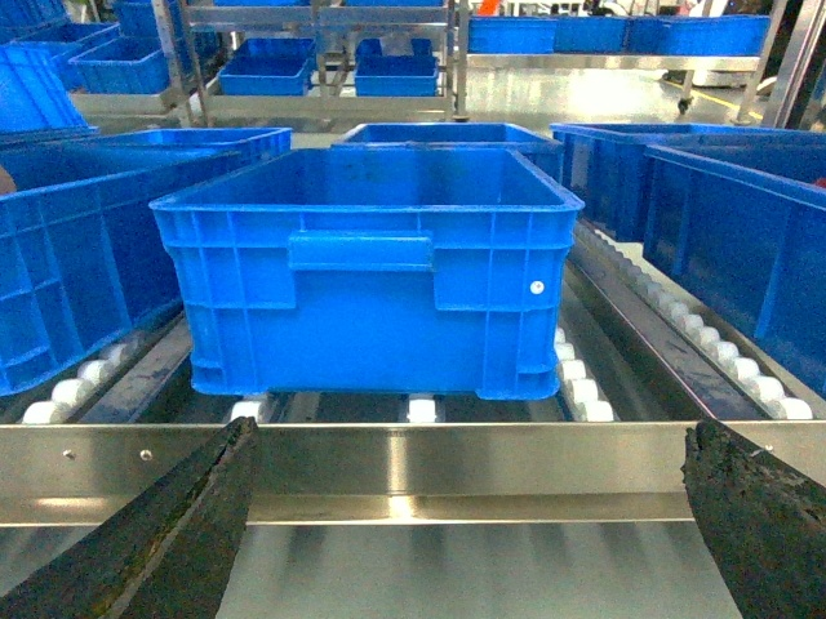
[request] Is the blue crate near (376,271) located at the right of the gripper, in this picture?
1: Yes
2: No
[reply] 2
